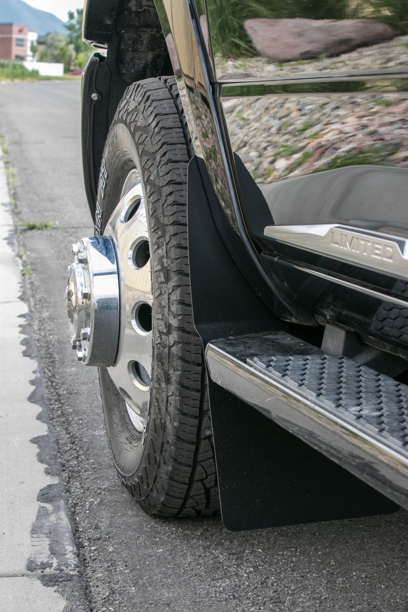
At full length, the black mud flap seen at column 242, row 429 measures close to 2.0 feet.
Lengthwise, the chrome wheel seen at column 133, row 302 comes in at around 1.6 feet.
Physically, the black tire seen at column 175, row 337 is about 2.4 feet in length.
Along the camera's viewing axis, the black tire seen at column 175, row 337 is 5.4 feet out.
